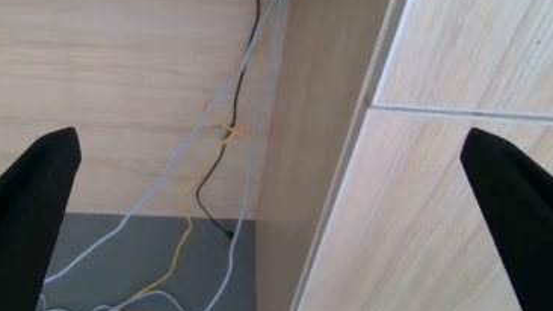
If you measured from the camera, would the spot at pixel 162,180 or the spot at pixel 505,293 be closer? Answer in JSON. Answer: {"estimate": "spot at pixel 505,293"}
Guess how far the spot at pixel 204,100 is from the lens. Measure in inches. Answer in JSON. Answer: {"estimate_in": 42.6}
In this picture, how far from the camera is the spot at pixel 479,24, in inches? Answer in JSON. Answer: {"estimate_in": 13.5}
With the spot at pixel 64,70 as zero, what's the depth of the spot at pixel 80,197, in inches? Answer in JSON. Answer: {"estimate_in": 11.3}
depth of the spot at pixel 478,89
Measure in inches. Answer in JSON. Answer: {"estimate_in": 15.1}
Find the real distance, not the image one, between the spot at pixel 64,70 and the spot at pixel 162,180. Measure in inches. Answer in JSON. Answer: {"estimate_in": 14.8}
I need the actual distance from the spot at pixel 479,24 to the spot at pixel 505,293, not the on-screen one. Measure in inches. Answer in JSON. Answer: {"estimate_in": 16.2}
